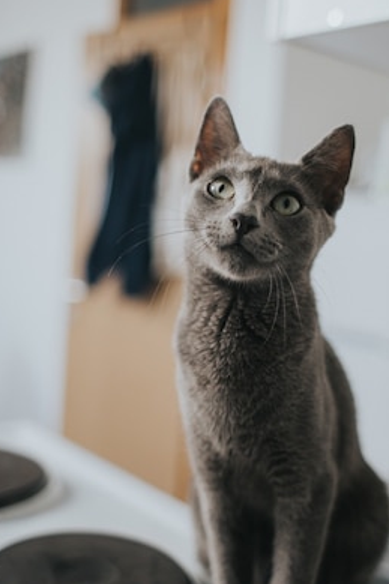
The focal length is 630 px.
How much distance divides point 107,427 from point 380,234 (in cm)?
116

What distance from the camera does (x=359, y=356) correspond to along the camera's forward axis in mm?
1925

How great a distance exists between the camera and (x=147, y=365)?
2150 millimetres

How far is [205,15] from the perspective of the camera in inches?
82.8

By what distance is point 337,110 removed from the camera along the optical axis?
1.43 m

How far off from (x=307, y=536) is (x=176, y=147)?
70 centimetres

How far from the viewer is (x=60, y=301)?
3.22m

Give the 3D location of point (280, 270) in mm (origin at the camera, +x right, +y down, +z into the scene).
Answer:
(72, -18, 525)

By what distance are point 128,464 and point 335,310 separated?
887 millimetres

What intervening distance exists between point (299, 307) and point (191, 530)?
0.40 meters

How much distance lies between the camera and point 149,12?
2.67 meters

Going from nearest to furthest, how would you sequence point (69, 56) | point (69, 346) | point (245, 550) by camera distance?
point (245, 550) → point (69, 346) → point (69, 56)

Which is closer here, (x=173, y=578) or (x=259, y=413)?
(x=259, y=413)

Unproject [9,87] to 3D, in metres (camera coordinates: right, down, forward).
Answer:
(-1.08, -1.19, 3.68)

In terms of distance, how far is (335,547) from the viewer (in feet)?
2.10

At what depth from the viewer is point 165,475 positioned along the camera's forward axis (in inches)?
78.1

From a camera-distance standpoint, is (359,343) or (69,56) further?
(69,56)

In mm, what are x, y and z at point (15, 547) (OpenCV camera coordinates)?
(-190, 272, 680)

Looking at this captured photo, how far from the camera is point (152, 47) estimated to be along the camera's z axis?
1.36 meters

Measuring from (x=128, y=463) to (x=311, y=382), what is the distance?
1729 millimetres

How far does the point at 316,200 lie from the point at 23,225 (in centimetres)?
320

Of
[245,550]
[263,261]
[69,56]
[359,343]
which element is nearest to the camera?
[263,261]

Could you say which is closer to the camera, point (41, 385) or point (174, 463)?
point (174, 463)
